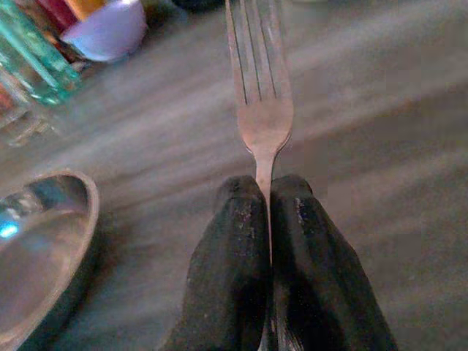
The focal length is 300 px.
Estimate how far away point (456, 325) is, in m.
0.09
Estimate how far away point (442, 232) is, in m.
0.11
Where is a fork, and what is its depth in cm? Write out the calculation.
Position in the image: (265, 111)
Edge pixels: (241, 135), (290, 129)
Apparent size = √((290 − 241)² + (135 − 129)²) = 49 px
Actual size ≈ 1.9 cm
Depth = focal length × actual size ÷ apparent size = 300 × 1.9 ÷ 49 = 11.6 cm
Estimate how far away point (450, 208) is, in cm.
11.0
